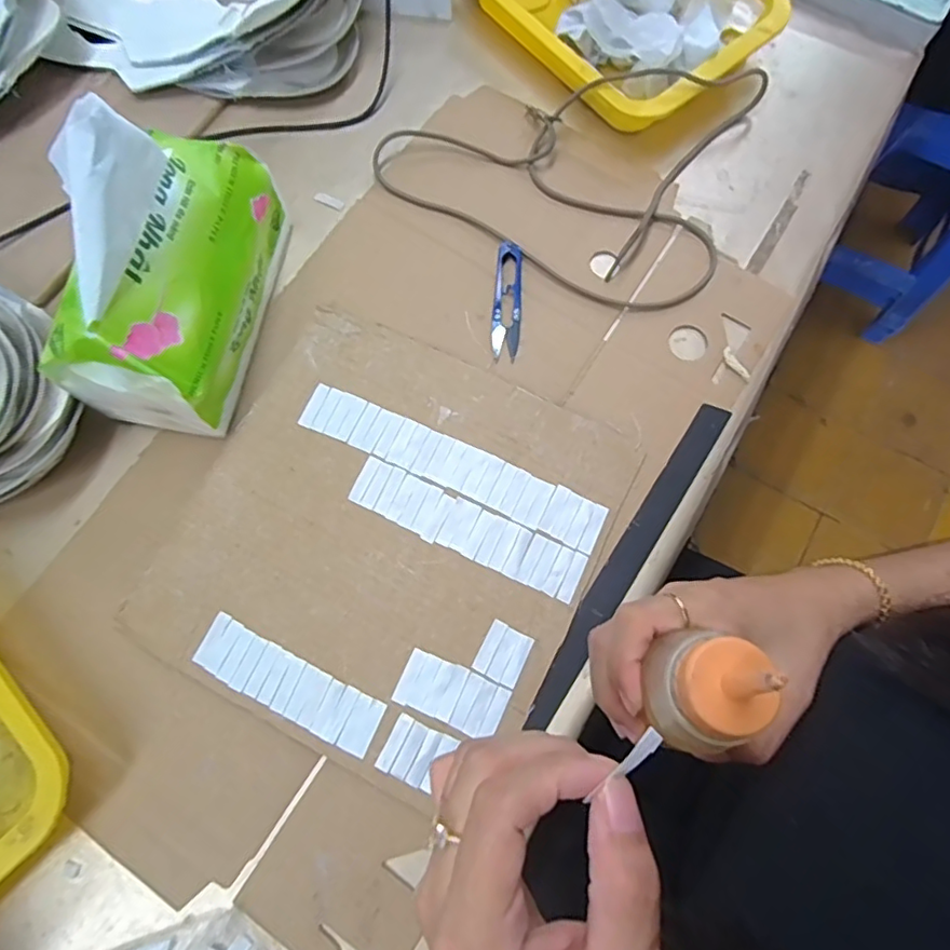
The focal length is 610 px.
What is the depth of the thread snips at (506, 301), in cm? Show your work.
Opposite edges: (505, 240), (499, 357)
True size ≈ 9.4 cm
Size in the image = √((505 − 499)² + (357 − 240)²) = 117 px
Distance = focal length × true size / size in the image = 610 × 9.4 / 117 = 49.0 cm
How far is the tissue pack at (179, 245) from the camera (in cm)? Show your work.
Opposite edges: (164, 133), (164, 429)
True size ≈ 19.4 cm
Size in the image = 429 − 133 = 296 px
Distance = focal length × true size / size in the image = 610 × 19.4 / 296 = 40.0 cm
